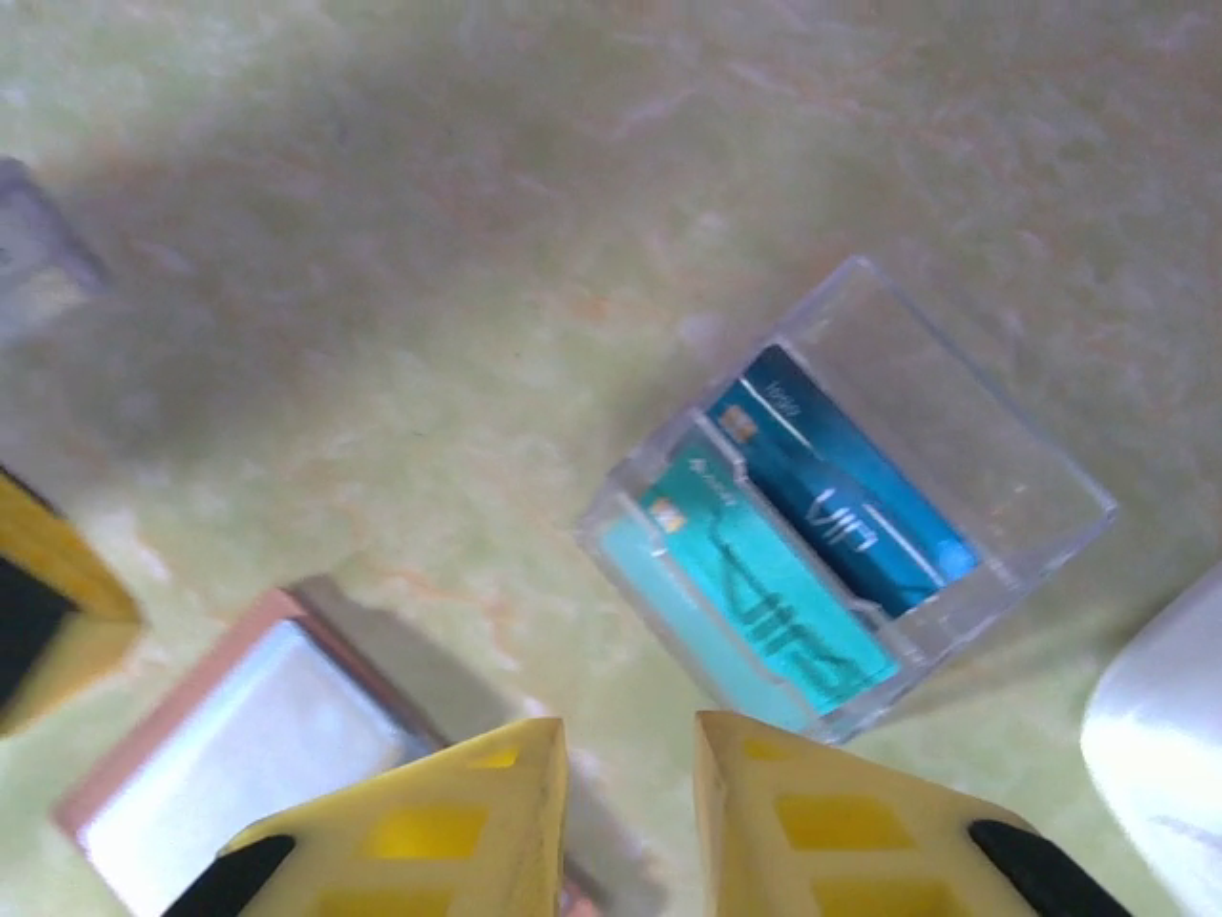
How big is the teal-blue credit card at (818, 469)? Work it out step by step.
Actual size ~ 8.5 cm
Edges: (735, 380), (934, 592)
Size in pixels = sqrt((934 - 735)**2 + (592 - 380)**2) = 291 px
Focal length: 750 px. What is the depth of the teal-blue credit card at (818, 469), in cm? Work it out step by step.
Distance = focal length * actual size / size in pixels = 750 * 8.5 / 291 = 21.9 cm
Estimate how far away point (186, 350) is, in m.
0.289
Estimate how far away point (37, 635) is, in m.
0.168
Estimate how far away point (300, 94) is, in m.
0.313
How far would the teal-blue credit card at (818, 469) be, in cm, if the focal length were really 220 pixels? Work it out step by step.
Distance = focal length * actual size / size in pixels = 220 * 8.5 / 291 = 6.4 cm
